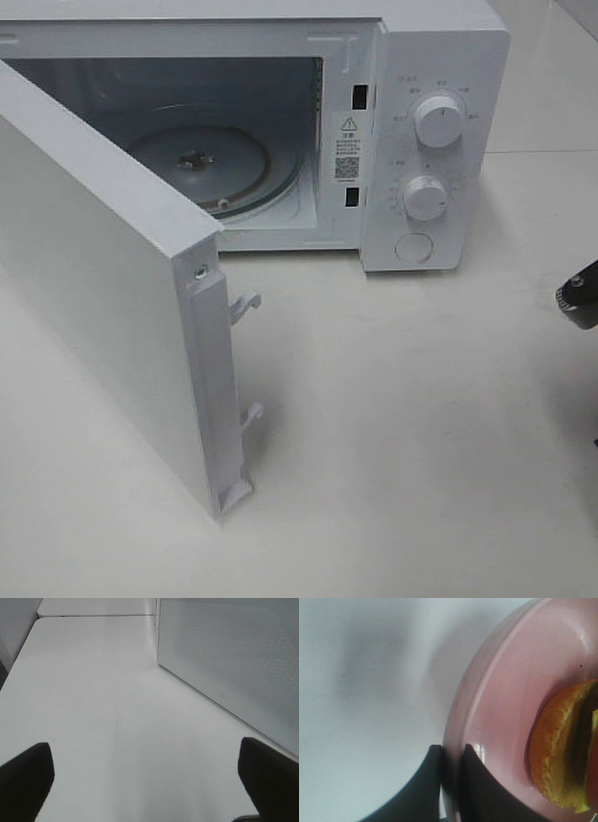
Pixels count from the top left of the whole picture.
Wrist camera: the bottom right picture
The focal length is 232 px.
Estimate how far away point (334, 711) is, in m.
0.161
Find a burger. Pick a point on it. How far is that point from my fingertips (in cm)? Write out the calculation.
Where the fingertips would meet: pixel (448, 761), depth ≈ 12.0 cm
Burger: pixel (561, 747), depth ≈ 15.8 cm
Forward = object depth − fingertip depth = 15.8 − 12.0 = 3.8 cm
Right of the fingertips ≈ 7.6 cm
Down from the fingertips ≈ 0.0 cm
Distance = √(forward² + right² + down²) = √(3.8² + 7.6² + 0.0²) = 8.5 cm
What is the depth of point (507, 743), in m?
0.158
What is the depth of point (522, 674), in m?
0.152
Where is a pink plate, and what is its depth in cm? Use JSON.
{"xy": [509, 692], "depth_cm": 15.1}
